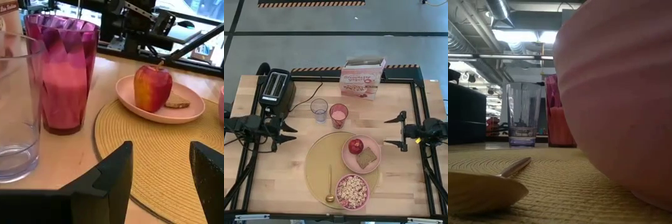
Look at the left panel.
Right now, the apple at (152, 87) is 10.6 inches from the gripper tips.
